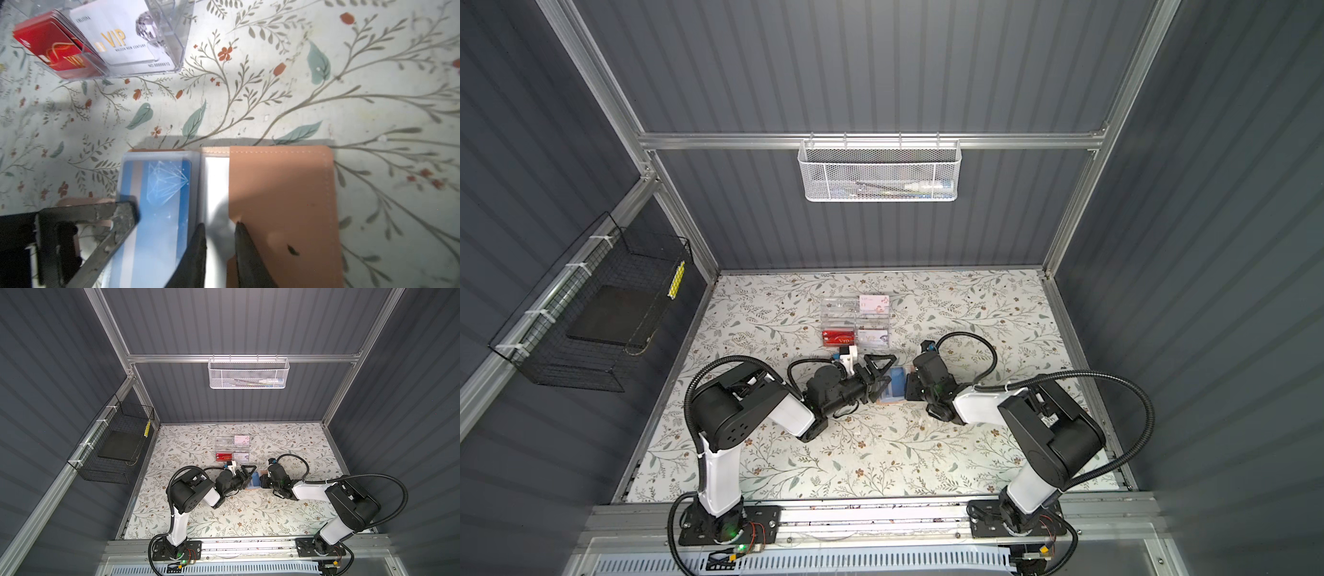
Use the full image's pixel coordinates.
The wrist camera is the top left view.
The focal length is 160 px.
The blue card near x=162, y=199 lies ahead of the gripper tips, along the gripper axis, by 1.5 centimetres.
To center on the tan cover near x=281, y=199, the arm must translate right.
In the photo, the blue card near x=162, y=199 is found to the left of the gripper.
